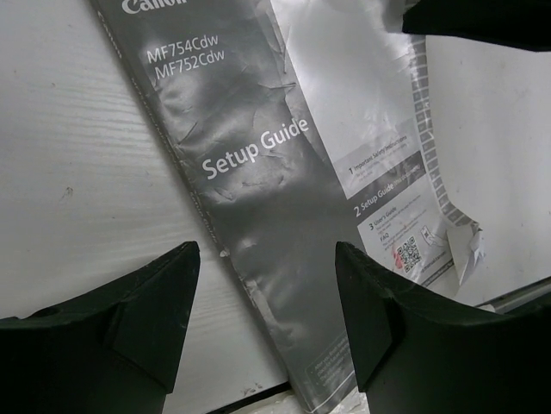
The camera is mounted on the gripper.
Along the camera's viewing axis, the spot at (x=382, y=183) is 23 centimetres out.
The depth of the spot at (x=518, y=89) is 40 centimetres.
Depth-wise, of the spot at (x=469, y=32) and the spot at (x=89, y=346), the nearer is the spot at (x=89, y=346).
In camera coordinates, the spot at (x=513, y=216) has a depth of 38 centimetres.
